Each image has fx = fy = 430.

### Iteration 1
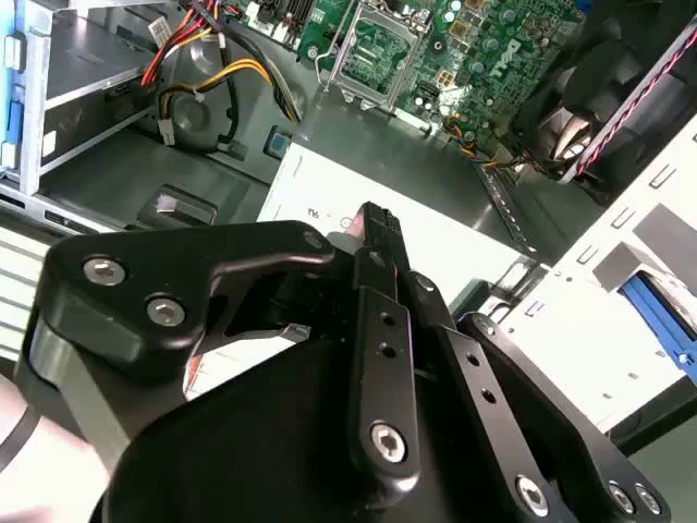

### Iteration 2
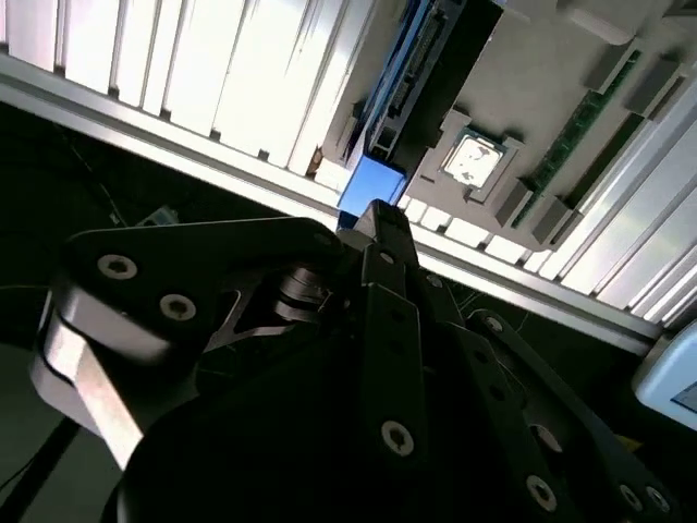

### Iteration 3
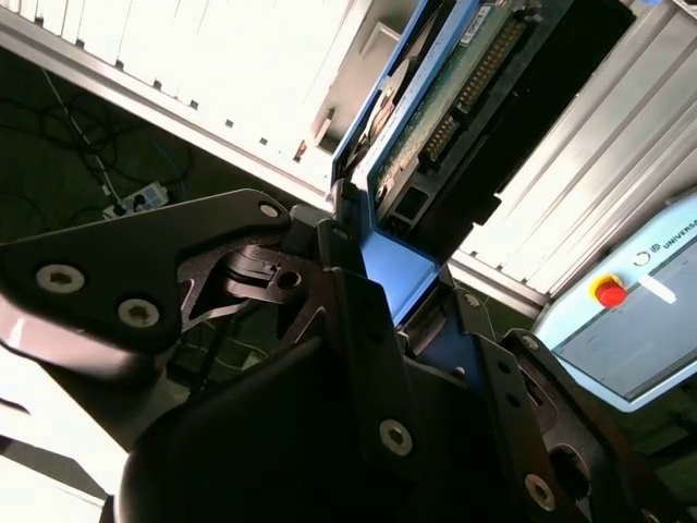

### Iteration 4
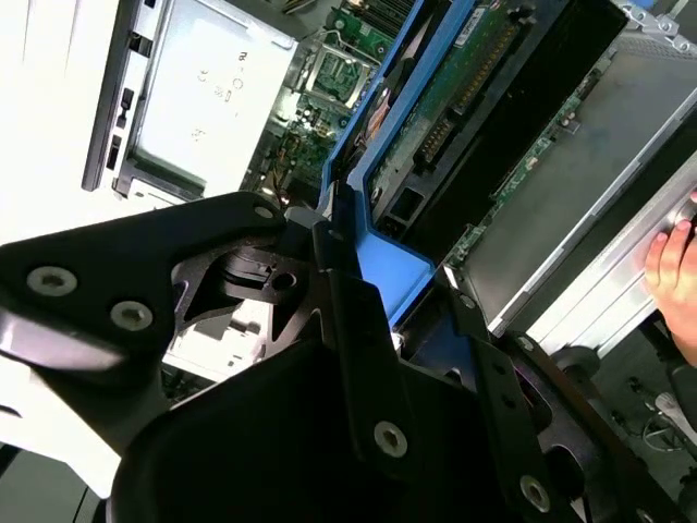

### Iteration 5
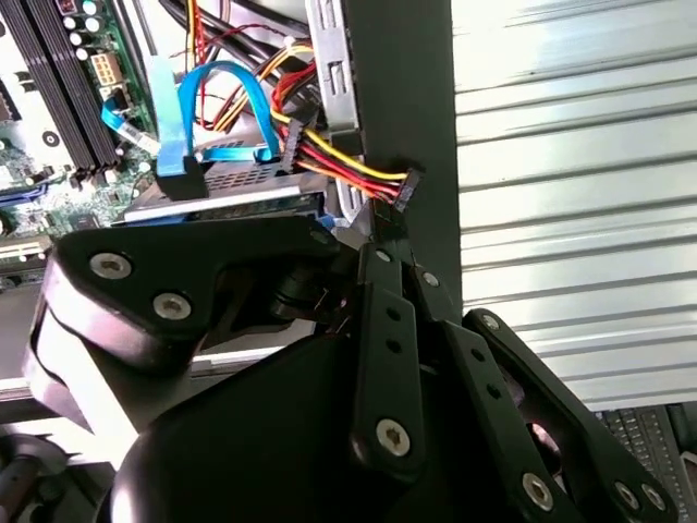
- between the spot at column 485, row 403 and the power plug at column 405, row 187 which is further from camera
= power plug at column 405, row 187
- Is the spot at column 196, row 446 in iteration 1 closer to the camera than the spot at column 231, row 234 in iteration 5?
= yes
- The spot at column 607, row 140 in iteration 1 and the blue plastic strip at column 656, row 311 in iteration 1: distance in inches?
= 8.7
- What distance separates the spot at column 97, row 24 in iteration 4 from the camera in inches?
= 9.9
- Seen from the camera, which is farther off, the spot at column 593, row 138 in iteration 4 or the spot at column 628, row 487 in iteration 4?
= spot at column 593, row 138 in iteration 4
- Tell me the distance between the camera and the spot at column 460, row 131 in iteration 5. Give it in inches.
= 13.2
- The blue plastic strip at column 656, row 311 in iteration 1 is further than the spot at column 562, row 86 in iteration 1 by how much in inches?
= 3.4
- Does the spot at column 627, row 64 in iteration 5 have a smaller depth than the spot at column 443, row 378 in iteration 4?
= no
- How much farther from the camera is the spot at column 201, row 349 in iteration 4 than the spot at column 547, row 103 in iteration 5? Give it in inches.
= 11.2
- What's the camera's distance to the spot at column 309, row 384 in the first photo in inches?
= 3.1
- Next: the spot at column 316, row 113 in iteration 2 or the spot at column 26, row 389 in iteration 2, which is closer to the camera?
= spot at column 316, row 113 in iteration 2
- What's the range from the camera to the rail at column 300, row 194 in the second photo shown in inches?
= 14.2
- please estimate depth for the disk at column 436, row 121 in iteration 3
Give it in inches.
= 4.9
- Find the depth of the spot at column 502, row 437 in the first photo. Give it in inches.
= 2.9
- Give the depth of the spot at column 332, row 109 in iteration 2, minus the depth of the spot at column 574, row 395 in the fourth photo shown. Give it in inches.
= 8.4
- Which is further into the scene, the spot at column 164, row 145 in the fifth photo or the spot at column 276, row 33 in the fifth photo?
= spot at column 276, row 33 in the fifth photo
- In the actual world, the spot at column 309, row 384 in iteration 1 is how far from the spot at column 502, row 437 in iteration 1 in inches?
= 1.4
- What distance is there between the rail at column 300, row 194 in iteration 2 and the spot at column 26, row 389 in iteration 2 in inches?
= 63.1
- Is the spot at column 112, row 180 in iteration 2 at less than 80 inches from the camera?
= yes
